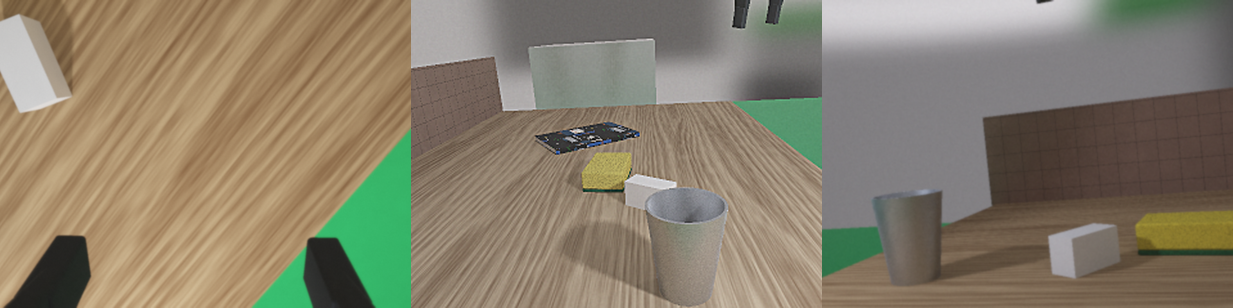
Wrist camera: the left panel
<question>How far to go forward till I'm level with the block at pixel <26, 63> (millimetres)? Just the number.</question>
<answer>223</answer>
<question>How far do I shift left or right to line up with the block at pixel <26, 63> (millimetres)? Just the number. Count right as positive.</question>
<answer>-153</answer>
